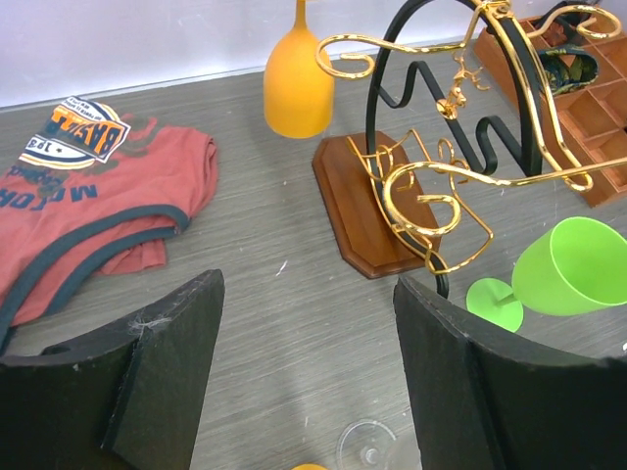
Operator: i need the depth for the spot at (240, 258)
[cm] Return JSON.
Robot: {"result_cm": 47.2}
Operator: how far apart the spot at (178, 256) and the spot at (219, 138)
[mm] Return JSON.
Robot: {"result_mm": 184}
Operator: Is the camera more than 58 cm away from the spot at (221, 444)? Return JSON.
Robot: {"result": false}
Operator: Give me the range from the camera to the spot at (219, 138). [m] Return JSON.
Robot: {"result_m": 0.545}
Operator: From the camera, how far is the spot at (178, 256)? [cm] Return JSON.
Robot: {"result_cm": 46.5}
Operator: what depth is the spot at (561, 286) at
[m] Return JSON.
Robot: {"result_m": 0.325}
